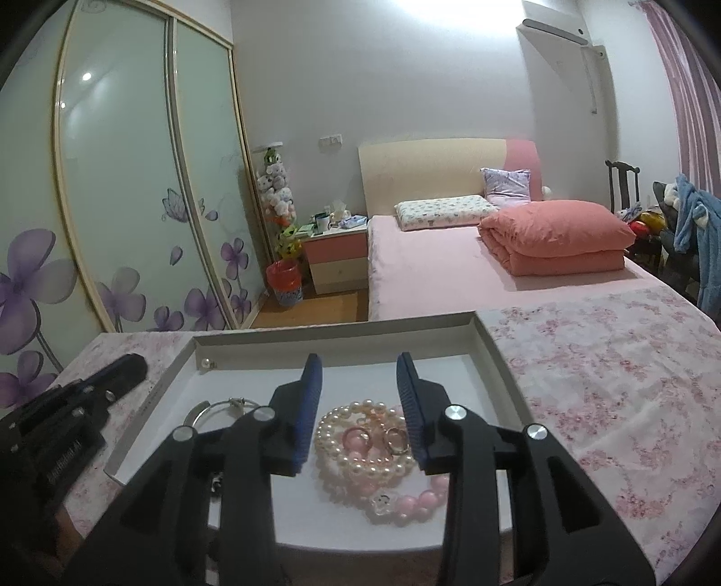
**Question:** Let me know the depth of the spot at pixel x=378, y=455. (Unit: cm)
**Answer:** 16.6 cm.

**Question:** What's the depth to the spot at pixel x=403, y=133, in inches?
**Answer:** 72.0 in.

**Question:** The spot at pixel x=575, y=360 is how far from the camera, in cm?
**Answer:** 20.9 cm.

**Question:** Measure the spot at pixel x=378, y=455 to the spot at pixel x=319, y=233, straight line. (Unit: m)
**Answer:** 1.848 m.

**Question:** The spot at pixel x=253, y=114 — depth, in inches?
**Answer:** 69.9 in.

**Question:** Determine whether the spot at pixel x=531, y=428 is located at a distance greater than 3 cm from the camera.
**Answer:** Yep.

